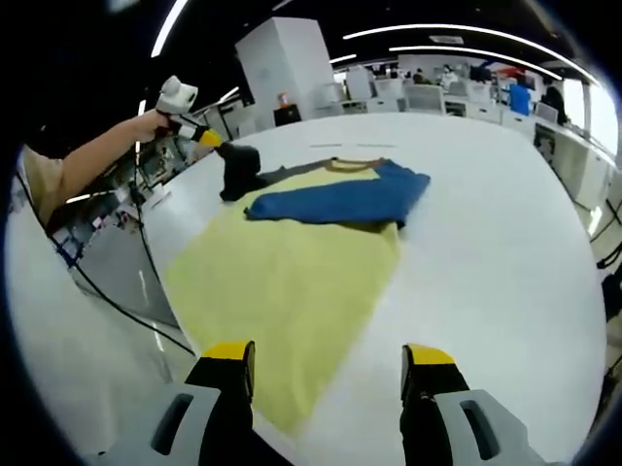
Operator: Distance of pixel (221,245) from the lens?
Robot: 30.8 cm
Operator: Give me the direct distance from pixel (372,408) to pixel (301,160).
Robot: 53.9 cm
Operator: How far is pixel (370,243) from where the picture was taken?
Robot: 21.9 cm
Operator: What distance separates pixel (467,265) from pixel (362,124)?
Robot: 77.0 cm
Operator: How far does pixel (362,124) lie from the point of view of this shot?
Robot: 72.7 cm
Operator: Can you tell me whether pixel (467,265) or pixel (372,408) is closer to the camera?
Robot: pixel (372,408)
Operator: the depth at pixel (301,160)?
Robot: 51.4 cm
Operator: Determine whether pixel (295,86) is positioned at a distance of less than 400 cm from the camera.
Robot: yes
